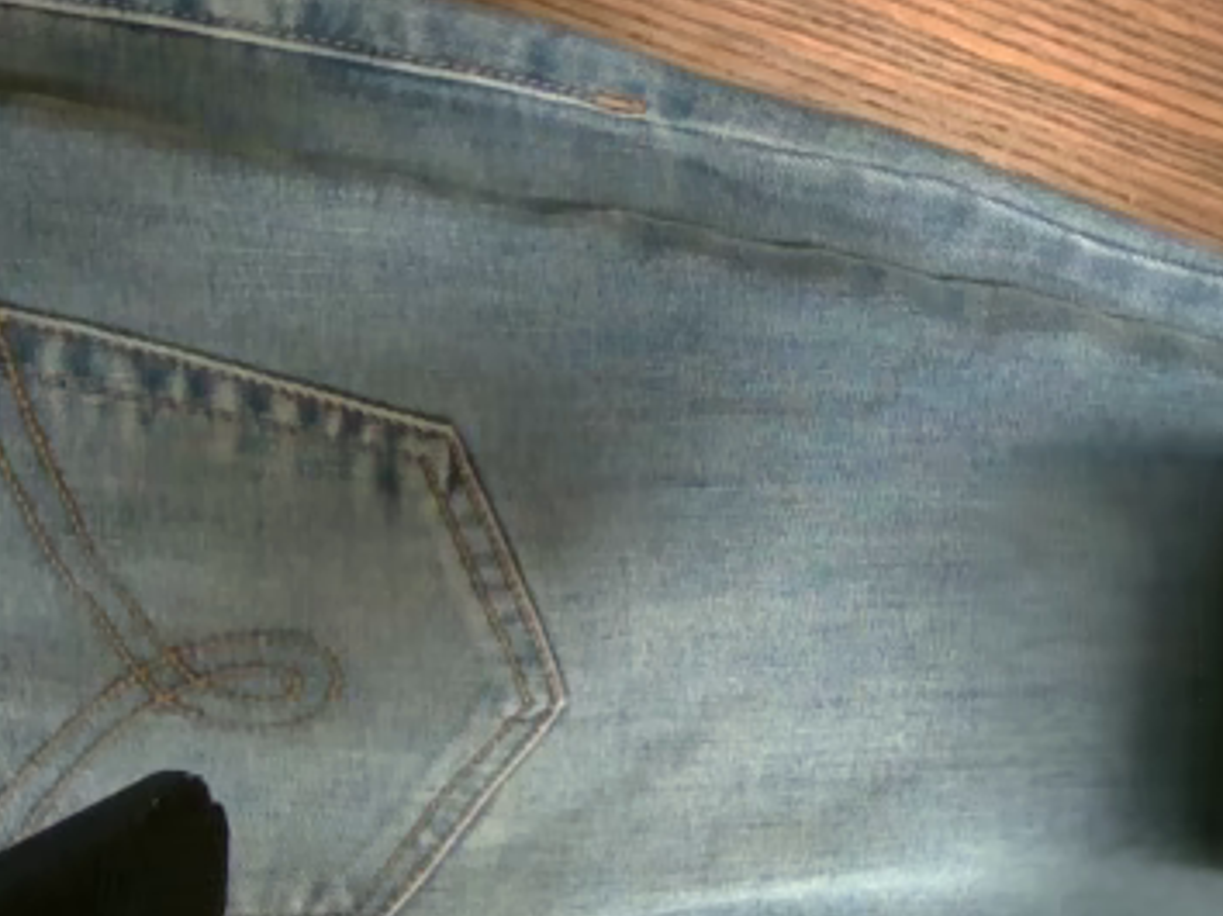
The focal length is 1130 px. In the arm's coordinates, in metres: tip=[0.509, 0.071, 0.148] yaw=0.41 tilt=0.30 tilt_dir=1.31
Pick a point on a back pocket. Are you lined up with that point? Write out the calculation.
Back pocket: pixel (136, 613)
Where the gripper would land: (625, 439)
Offset right in the picture ≈ -0.102 m
Offset up in the picture ≈ -0.034 m
Picture right, in the arm's axes = (cos(yaw), sin(yaw)) = (cos(0.41), sin(0.41)) = (0.917, 0.399)
Picture up, in the arm's axes = (-sin(yaw), cos(yaw)) = (-0.399, 0.917)
Move = offset right × picture right + offset up × picture up = -0.102 × (0.917, 0.399) + (-0.034) × (-0.399, 0.917) = (-0.080, -0.072) m
Goal = tip + move = (0.509, 0.071) + (-0.080, -0.072) = (0.429, -0.001) m
Distance to move = √((-0.080)² + (-0.072)²) = 0.108 m
Lined up (within 0.02 m)? 0.108 ≥ 0.02, so no
